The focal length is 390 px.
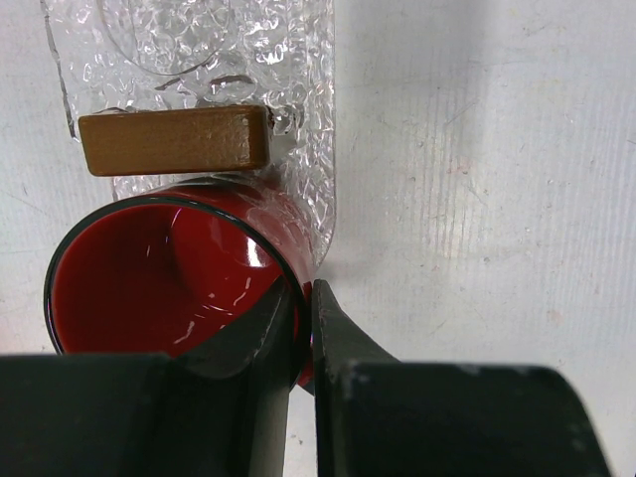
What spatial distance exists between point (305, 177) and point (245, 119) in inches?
3.44

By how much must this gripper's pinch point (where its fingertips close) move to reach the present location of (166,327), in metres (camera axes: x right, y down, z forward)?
(-0.062, 0.021, 0.025)

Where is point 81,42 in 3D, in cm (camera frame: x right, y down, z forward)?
(-11.3, -9.7, 18.6)

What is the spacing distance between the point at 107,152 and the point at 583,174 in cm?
21.0

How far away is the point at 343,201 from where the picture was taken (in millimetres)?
202

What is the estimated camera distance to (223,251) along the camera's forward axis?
0.191 m

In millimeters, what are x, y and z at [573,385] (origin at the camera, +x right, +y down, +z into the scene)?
(153, 84, 230)

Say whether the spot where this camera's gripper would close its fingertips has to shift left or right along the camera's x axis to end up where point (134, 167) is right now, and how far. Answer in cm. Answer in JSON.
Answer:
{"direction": "left", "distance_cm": 5.1}

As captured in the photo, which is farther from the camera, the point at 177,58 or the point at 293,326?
the point at 177,58

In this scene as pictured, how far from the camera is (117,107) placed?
0.635ft

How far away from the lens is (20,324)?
23.7 cm

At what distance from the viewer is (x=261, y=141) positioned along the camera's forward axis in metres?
0.117

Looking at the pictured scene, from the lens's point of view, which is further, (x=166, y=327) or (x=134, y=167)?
(x=166, y=327)

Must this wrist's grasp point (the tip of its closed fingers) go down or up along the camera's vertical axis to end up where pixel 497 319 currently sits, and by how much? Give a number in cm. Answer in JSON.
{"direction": "down", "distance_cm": 2.6}

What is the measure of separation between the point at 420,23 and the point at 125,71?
142 millimetres

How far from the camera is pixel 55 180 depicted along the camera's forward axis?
0.208m

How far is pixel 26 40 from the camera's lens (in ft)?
0.613

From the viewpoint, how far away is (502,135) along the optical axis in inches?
7.42

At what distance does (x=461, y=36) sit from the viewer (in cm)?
17.6

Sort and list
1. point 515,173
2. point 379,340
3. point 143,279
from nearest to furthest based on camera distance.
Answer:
point 143,279
point 515,173
point 379,340

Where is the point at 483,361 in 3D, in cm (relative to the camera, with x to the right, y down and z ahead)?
(9.8, 6.9, 22.7)

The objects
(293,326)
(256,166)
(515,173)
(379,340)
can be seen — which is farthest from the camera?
(379,340)

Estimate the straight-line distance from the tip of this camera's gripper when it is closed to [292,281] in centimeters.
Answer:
2.3

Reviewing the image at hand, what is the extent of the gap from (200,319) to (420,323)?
12.1 centimetres

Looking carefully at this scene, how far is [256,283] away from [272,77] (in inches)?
3.93

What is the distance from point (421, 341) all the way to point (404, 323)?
0.051 ft

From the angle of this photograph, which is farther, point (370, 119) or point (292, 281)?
point (370, 119)
